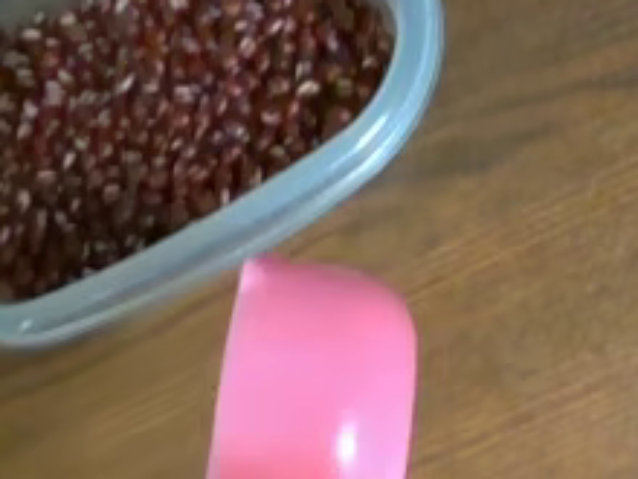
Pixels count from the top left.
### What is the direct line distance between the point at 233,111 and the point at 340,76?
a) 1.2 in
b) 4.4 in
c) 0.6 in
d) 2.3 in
a

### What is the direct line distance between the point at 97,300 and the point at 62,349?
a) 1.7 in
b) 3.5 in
b

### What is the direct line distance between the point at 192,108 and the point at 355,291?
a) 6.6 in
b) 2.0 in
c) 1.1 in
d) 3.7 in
a

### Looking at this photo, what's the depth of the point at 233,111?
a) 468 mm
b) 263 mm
b

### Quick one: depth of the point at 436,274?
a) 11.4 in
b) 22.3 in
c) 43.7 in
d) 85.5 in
a

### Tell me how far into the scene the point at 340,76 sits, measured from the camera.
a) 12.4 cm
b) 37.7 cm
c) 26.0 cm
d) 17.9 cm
c

